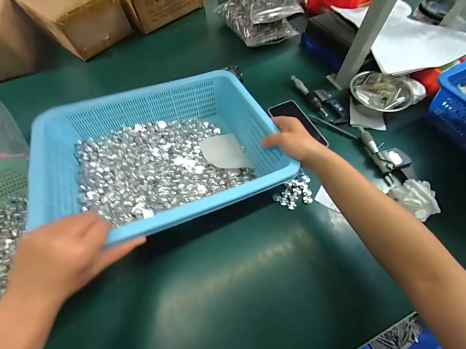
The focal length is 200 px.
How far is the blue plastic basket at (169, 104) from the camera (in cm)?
37.5
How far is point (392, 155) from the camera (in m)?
0.402
